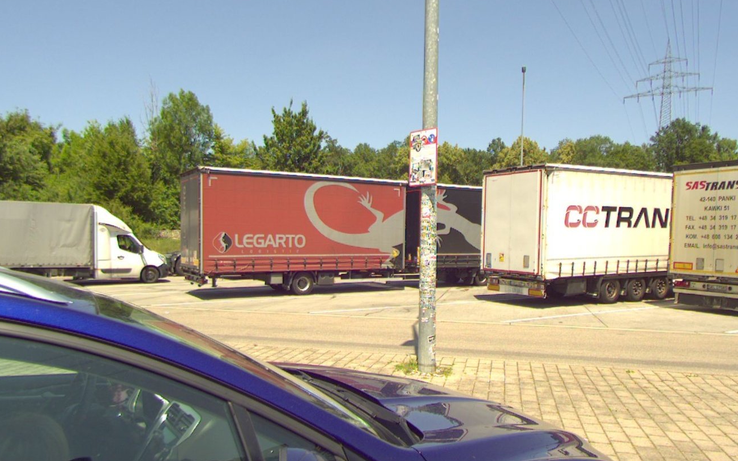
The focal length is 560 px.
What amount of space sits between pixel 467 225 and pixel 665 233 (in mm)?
8065

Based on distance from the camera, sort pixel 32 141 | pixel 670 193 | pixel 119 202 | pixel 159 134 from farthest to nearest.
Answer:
pixel 32 141
pixel 159 134
pixel 119 202
pixel 670 193

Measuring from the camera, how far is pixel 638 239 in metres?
18.4

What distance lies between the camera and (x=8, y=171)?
1467 inches

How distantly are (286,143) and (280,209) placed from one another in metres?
27.0

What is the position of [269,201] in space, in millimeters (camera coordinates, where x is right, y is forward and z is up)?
(-3297, 18492, 891)

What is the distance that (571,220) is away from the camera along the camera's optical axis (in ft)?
54.6

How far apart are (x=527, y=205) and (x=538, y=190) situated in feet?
1.79

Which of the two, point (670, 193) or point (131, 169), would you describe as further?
point (131, 169)

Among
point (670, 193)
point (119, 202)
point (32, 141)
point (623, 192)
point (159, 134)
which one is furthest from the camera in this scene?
point (32, 141)

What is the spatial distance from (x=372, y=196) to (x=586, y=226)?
7403 millimetres

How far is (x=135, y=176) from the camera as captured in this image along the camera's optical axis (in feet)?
123

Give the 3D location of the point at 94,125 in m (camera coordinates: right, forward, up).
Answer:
(-22.18, 44.93, 8.12)

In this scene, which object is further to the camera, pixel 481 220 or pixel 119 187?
pixel 119 187

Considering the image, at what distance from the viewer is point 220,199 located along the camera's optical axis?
57.6 ft

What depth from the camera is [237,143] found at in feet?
145

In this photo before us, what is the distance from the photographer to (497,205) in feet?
57.2

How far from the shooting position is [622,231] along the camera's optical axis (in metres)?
17.9

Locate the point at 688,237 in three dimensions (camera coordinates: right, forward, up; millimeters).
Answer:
(9049, 16087, -211)

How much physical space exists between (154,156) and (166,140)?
1.42 m

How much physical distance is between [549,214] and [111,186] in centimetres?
3077

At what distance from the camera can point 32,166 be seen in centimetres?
3994

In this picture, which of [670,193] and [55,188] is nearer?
[670,193]
